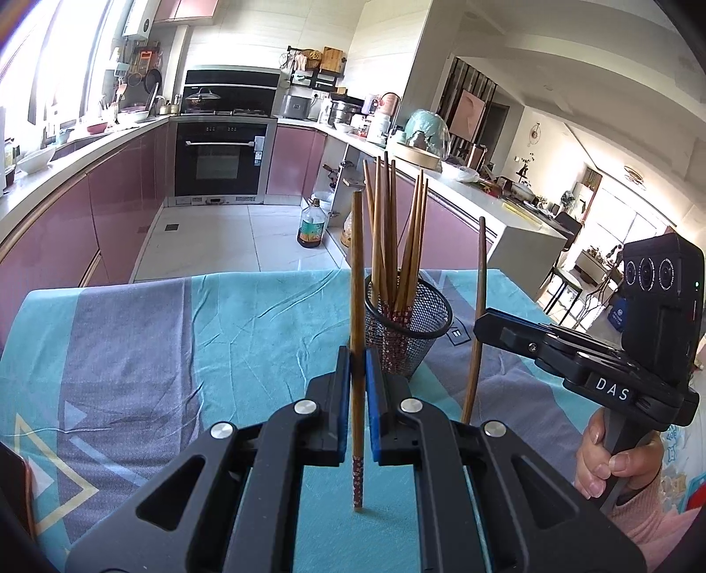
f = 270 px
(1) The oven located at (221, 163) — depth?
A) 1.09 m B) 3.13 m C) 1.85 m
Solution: C)
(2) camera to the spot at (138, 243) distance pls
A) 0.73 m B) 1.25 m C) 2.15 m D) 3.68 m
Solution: B)
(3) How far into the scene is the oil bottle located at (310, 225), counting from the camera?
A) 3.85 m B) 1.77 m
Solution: B)
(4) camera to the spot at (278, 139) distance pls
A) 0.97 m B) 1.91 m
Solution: B)
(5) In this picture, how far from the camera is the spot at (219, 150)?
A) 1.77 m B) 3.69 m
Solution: A)
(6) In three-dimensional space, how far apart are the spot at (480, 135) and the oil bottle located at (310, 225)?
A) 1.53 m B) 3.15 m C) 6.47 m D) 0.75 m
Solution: B)
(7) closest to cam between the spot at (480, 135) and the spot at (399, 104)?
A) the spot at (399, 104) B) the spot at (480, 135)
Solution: A)
